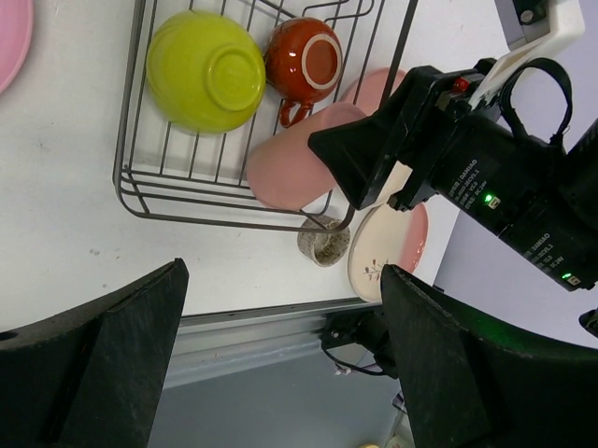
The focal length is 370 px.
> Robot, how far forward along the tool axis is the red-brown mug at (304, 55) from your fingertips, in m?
0.261
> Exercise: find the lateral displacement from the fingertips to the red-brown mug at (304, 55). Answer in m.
right: 0.008
